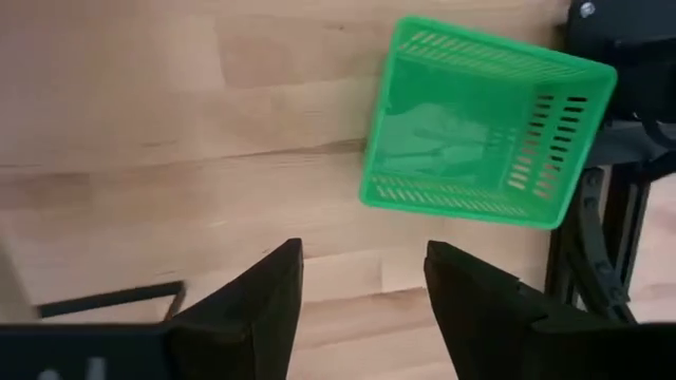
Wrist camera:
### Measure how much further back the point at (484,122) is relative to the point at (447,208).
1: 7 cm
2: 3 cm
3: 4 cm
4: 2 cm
3

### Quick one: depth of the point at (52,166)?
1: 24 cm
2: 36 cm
1

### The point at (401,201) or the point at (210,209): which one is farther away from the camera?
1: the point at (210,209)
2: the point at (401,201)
1

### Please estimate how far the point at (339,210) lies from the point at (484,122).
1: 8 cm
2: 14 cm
2

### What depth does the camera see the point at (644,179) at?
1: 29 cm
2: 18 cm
1

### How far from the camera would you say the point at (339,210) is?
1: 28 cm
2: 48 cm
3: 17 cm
1

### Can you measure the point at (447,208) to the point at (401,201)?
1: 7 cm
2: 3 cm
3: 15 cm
2

